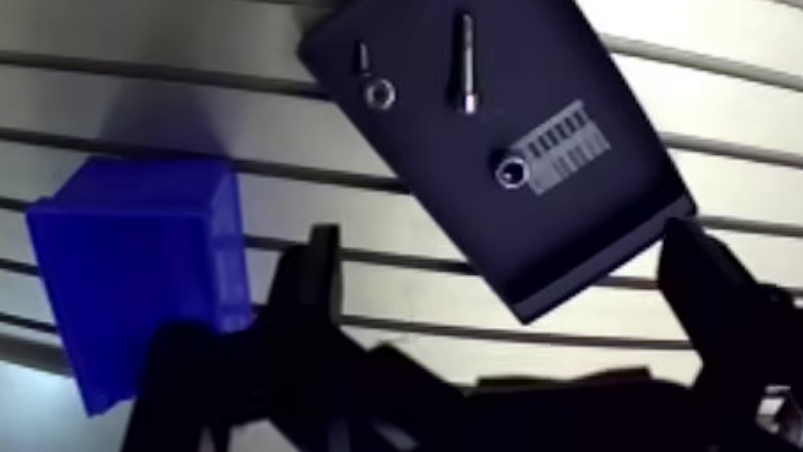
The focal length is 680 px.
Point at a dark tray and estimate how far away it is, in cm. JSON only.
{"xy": [542, 235], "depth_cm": 39.2}
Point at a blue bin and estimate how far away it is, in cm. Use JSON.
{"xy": [172, 207], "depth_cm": 31.7}
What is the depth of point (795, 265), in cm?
41.0
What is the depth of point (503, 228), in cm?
39.0
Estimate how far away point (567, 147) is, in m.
0.37
